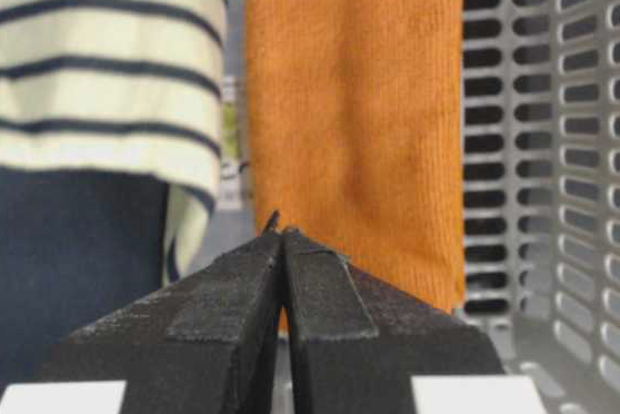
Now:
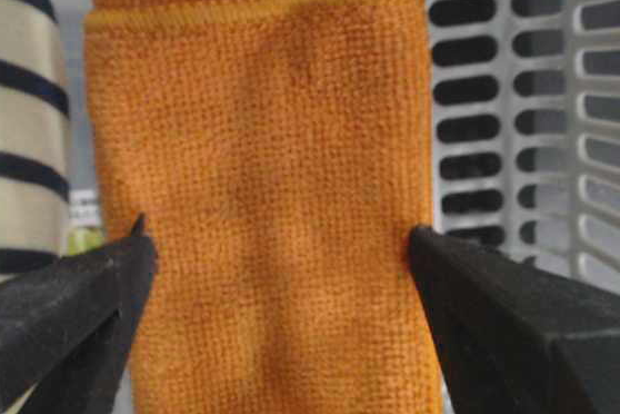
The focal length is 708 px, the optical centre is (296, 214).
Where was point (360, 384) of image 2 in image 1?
[417, 207]
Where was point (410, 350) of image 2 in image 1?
[448, 185]
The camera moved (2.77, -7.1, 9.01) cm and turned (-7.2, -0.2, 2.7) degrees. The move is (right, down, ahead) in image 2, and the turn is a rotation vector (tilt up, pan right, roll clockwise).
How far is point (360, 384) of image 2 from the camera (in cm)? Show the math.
Same point in image 1: (417, 207)
Lens distortion: small
With the camera's turn undone = (417, 207) rotated by (7.2, 0.2, -2.7) degrees = (418, 112)
Shift in y = 112 - 384 = -272 px
Pixels from centre = 112 - 214 = -102 px
Depth = (focal length * move down - pixels from centre * move ahead) / shift = (708 * (-7.1) - (-102) * 9.01) / (-272) = (-5026.8 - (-919.02)) / (-272) = -4107.78 / (-272) = 15.1 cm
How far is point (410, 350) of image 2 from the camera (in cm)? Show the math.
Same point in image 1: (448, 185)
Lens distortion: small
With the camera's turn undone = (448, 185) rotated by (7.2, 0.2, -2.7) degrees = (449, 88)
Shift in y = 88 - 350 = -262 px
Pixels from centre = 88 - 214 = -126 px
Depth = (focal length * move down - pixels from centre * move ahead) / shift = (708 * (-7.1) - (-126) * 9.01) / (-262) = (-5026.8 - (-1135.26)) / (-262) = -3891.54 / (-262) = 14.9 cm
